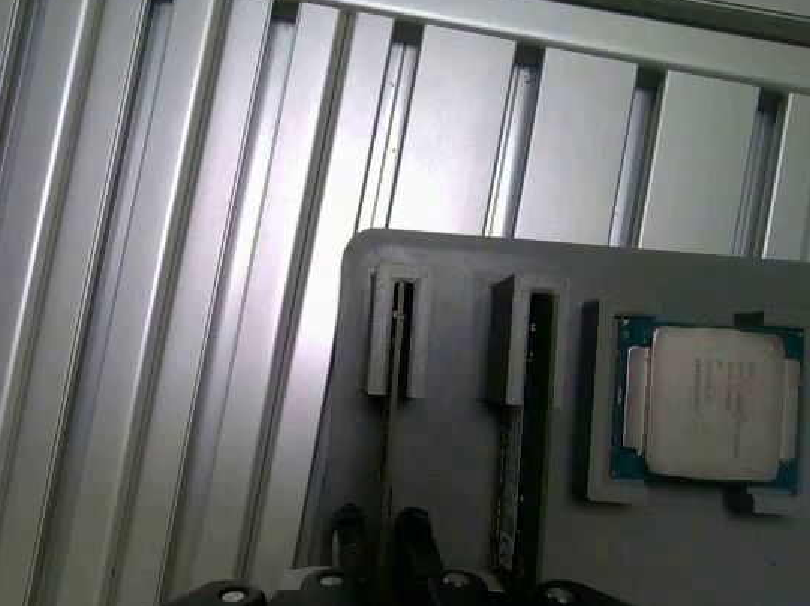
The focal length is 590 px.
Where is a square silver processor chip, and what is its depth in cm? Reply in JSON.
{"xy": [713, 418], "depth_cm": 16.7}
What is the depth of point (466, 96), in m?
0.188
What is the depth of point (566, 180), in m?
0.187
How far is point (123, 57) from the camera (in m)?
0.187
